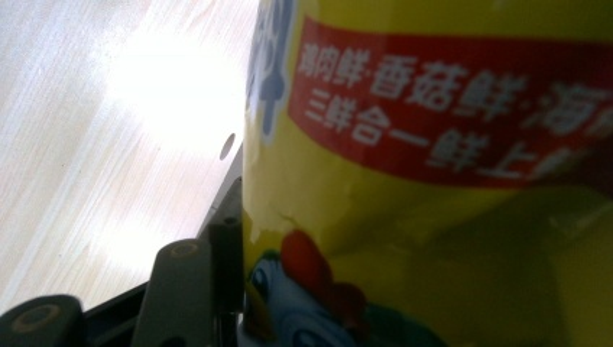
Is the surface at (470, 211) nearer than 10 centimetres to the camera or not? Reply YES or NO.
YES.
